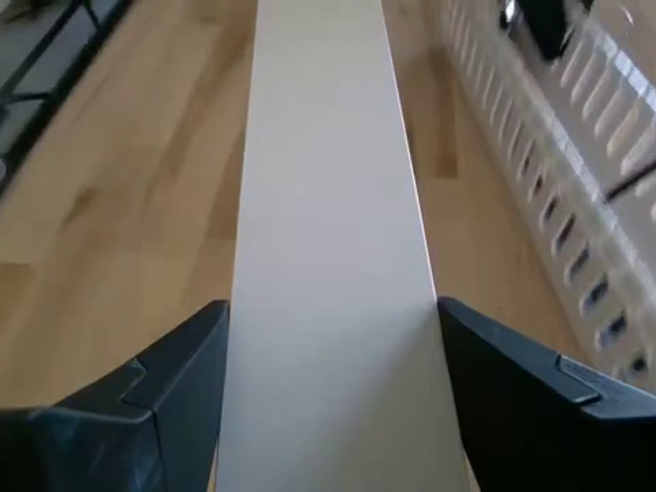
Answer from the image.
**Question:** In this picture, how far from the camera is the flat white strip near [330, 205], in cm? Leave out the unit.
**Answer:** 11.5

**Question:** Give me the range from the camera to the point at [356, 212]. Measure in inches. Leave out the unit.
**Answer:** 4.5

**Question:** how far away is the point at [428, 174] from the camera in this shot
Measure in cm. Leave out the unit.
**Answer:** 24.4

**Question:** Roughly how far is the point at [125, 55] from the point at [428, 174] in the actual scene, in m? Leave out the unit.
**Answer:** 0.265

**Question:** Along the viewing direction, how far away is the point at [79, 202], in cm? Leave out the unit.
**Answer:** 25.1

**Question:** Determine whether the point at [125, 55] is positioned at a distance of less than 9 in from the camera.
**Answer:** no

